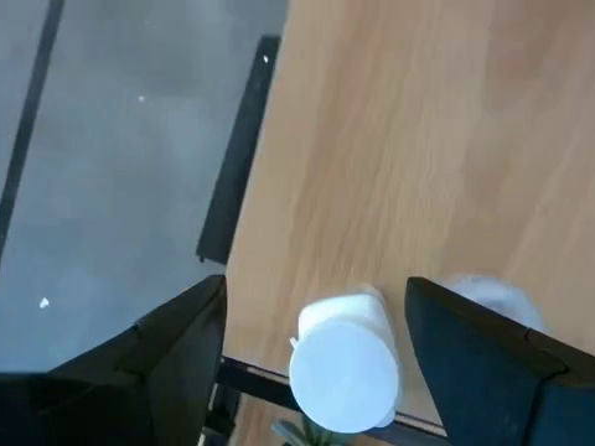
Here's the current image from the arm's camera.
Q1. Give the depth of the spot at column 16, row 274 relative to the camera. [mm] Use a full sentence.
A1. The depth of the spot at column 16, row 274 is 1290 mm.

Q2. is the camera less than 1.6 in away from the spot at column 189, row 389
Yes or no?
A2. No

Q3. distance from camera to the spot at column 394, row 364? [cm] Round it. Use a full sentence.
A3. The z-distance from the camera to the spot at column 394, row 364 is 14 cm.

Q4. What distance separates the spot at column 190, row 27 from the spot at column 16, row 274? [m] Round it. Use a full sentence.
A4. Measured point to point, the spot at column 190, row 27 and the spot at column 16, row 274 are 0.97 m apart.

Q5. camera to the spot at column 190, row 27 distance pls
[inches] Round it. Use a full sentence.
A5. The camera is separated from the spot at column 190, row 27 by 47 in.

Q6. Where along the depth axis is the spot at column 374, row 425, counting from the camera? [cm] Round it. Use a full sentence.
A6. The camera is separated from the spot at column 374, row 425 by 14 cm.

